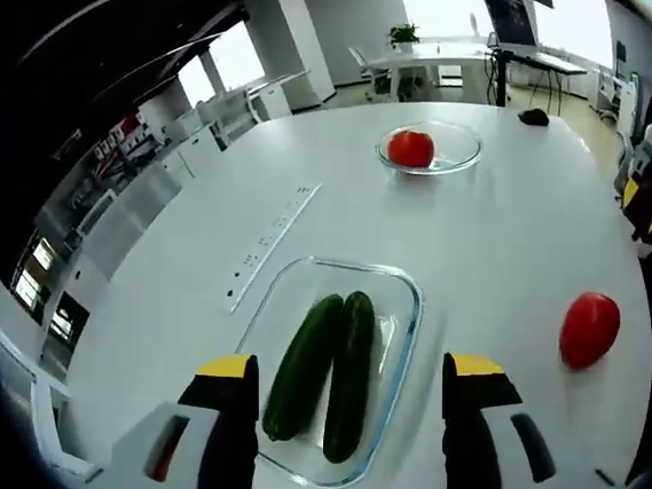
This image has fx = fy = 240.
From where this photo was taken, how far away is pixel (461,263)? -> 24.6 centimetres
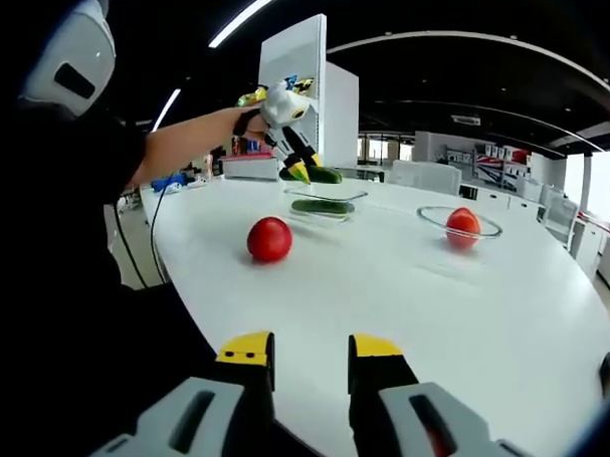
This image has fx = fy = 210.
From where this photo was taken, how far away is the loose tomato at (269,239)? -> 30.3 centimetres
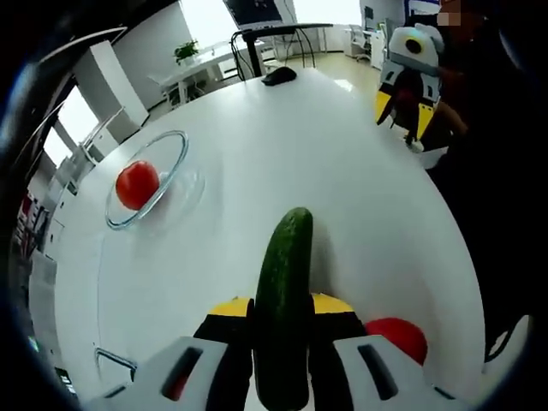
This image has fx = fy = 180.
From where this photo was taken, how far away is pixel (272,248)? -> 11.5 centimetres
